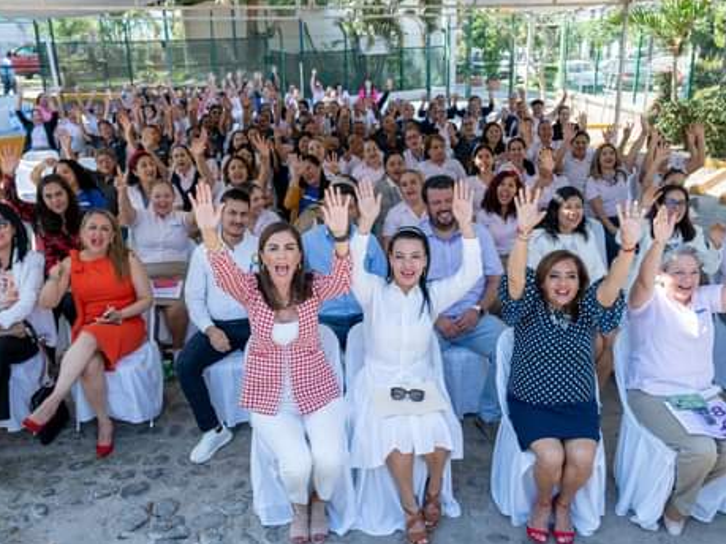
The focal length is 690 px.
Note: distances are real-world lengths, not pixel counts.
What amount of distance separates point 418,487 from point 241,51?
15.2 metres

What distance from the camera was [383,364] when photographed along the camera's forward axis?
9.69 ft

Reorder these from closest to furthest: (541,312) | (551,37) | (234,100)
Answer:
(541,312) → (234,100) → (551,37)

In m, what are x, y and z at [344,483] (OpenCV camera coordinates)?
(-0.08, 0.90, 2.91)

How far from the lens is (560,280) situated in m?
2.78

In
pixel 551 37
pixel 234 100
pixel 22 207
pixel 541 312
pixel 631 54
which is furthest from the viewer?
pixel 551 37

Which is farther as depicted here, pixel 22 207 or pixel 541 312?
pixel 22 207

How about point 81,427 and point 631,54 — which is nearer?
point 81,427

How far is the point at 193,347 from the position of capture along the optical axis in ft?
11.6

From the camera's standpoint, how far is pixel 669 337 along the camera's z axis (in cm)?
302

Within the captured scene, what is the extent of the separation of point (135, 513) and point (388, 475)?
115 cm

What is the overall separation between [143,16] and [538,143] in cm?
1798

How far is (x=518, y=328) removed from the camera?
2.93m

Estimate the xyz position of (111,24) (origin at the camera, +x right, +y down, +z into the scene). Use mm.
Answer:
(-7261, -7145, 19823)

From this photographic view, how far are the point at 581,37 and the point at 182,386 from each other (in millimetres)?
27771

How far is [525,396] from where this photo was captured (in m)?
2.87

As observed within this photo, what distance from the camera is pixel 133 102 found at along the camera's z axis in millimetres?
9906

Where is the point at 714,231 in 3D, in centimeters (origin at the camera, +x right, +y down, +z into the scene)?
(220, -25, 430)

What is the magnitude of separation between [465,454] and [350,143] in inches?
152

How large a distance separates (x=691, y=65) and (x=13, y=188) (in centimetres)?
1110

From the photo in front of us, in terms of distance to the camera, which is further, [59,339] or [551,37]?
[551,37]

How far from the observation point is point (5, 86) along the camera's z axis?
66.6 feet

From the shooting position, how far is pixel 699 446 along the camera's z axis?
2764 millimetres
